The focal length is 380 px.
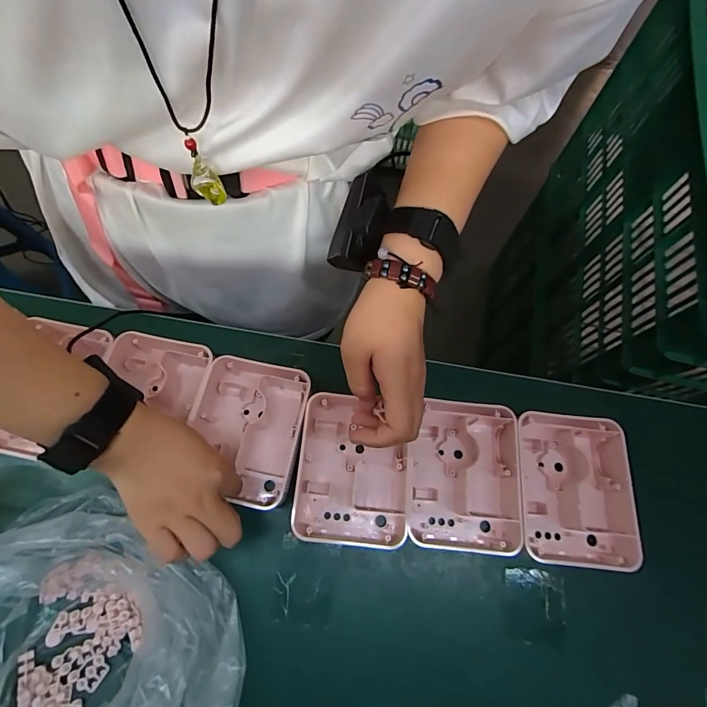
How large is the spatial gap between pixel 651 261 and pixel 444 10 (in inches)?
19.72

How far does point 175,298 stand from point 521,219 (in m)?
0.964

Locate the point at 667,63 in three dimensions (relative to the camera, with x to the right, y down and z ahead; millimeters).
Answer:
(466, -431, 571)

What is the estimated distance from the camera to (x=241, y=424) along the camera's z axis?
1.271ft

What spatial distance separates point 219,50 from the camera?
0.520 ft

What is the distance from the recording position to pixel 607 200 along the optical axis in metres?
0.653

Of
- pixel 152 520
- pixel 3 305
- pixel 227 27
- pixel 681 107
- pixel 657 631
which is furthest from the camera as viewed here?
pixel 681 107

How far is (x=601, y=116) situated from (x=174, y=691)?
3.343 ft

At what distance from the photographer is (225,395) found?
395mm

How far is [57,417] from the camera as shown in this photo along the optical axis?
0.819 ft

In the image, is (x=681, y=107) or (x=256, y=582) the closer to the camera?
(x=256, y=582)

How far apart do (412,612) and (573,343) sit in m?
0.522

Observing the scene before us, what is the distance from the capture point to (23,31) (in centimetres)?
14.4

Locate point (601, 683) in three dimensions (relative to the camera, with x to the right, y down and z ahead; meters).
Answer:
(0.210, 0.279, 0.325)

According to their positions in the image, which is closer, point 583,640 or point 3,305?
point 3,305

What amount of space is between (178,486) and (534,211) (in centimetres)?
103.3

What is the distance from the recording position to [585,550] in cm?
36.0

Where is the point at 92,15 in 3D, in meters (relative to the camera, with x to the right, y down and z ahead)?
(-0.098, -0.127, 0.145)

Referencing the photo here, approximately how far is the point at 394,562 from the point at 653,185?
59.9 cm

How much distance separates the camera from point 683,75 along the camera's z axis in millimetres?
526

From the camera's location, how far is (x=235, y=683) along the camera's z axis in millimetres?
287

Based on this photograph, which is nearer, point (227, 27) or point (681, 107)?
point (227, 27)

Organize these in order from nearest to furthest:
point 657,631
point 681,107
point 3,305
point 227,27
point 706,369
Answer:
point 227,27 → point 3,305 → point 657,631 → point 706,369 → point 681,107
